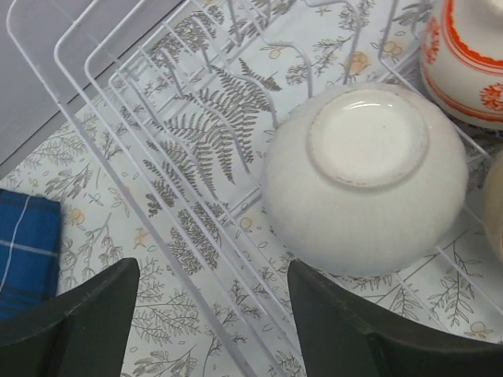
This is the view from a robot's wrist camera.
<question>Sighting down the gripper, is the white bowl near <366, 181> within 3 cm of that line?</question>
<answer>no</answer>
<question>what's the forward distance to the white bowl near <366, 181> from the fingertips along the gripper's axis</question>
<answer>4.4 cm</answer>
